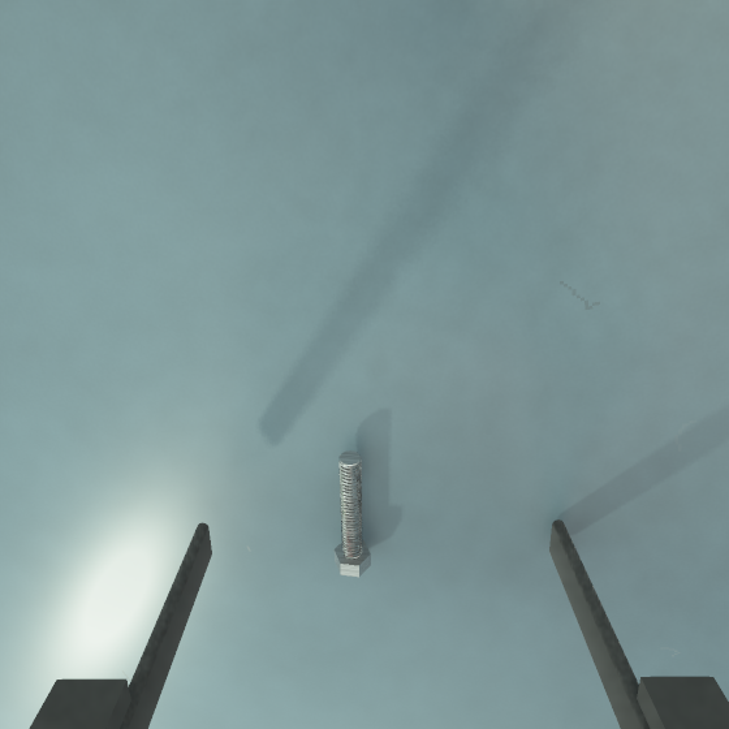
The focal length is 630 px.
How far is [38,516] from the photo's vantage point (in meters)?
0.205

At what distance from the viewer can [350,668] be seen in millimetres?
226

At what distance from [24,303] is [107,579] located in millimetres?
108

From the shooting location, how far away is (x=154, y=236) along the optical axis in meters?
0.142

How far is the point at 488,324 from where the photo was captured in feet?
0.465

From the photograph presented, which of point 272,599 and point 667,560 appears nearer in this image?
point 667,560

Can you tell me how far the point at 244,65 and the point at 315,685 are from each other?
21.1 cm

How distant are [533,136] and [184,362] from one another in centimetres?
9.8

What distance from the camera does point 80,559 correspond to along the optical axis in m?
0.214

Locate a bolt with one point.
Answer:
[353, 544]

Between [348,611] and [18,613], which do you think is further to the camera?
[18,613]

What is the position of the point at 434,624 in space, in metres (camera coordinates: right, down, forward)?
(0.022, 0.084, 0.205)

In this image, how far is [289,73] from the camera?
0.119 metres

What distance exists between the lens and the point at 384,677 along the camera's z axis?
22.6cm

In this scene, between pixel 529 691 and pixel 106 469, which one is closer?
pixel 106 469

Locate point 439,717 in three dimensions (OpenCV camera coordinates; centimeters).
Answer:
(2.8, 13.1, 23.6)

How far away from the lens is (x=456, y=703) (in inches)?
9.00

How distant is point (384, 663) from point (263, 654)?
0.044 m
